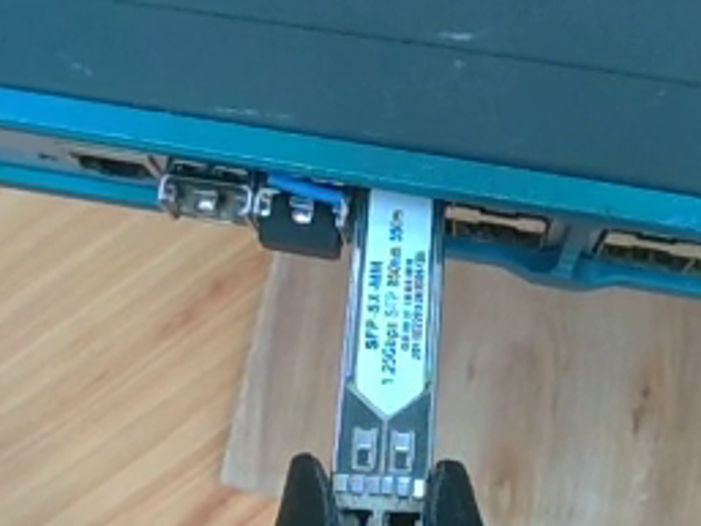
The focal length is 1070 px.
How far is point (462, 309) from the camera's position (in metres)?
0.444

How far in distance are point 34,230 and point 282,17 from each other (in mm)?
350

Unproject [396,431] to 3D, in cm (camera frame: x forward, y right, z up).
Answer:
(13.8, 0.6, -2.2)

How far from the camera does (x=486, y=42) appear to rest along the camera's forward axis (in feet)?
0.492

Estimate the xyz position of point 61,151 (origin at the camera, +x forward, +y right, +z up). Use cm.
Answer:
(17.4, -4.6, 1.8)

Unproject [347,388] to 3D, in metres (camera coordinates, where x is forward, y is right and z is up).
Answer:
(0.140, 0.000, -0.017)

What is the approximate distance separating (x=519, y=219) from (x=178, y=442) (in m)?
0.312

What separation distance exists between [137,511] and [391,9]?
1.090ft

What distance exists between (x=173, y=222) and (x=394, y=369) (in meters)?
0.346

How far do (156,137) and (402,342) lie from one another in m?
0.045

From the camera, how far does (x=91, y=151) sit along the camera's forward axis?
166 millimetres

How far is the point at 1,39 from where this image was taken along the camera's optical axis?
0.512 feet

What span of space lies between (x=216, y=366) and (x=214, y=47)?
0.313 metres

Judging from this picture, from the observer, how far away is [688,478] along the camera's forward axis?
1.375 feet

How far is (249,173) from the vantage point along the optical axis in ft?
0.513

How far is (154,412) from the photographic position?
1.479 ft

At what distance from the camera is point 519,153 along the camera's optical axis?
14.5 centimetres

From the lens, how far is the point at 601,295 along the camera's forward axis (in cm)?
44.2
